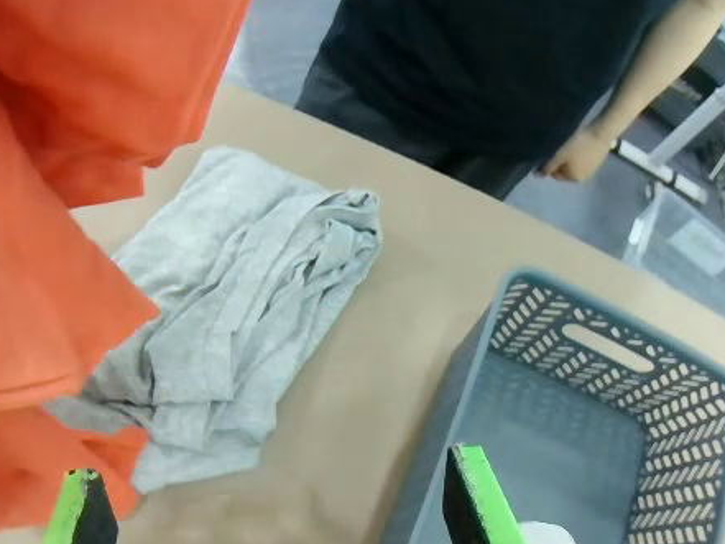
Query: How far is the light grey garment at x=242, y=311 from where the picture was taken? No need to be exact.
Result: 44 centimeters
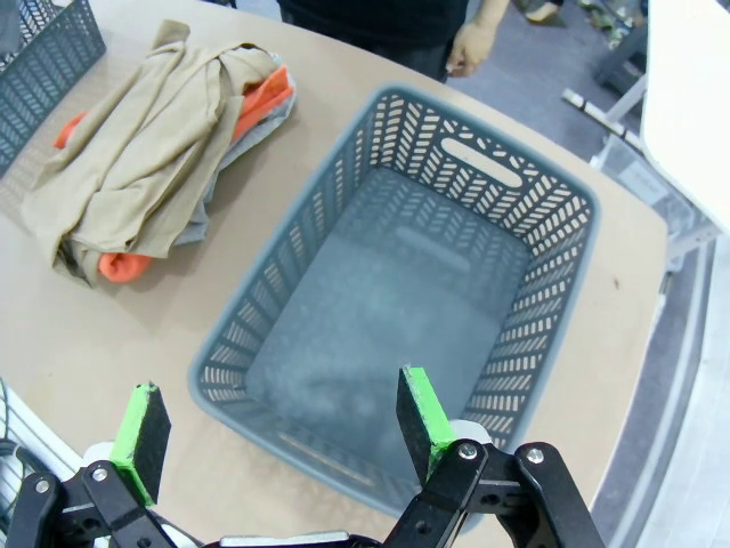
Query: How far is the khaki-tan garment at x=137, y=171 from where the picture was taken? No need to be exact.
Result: 33 centimeters
